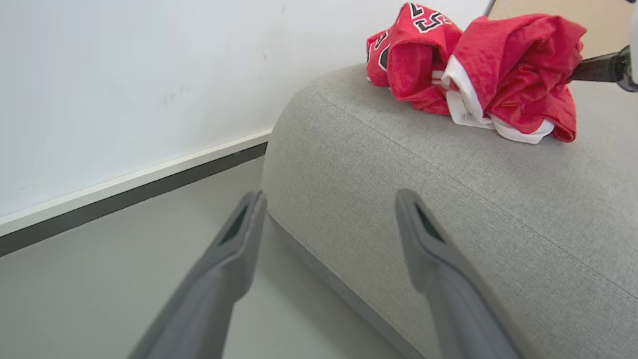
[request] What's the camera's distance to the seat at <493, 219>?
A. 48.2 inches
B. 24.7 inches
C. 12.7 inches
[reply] C.
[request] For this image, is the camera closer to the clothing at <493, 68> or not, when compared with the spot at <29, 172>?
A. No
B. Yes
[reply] B.
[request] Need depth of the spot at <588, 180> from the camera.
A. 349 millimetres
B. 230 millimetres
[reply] A.
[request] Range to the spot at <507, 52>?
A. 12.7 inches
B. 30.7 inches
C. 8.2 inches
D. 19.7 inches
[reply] A.
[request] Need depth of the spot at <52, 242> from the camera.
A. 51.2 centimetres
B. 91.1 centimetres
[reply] A.
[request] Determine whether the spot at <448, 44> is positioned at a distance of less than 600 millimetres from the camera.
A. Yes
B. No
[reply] A.
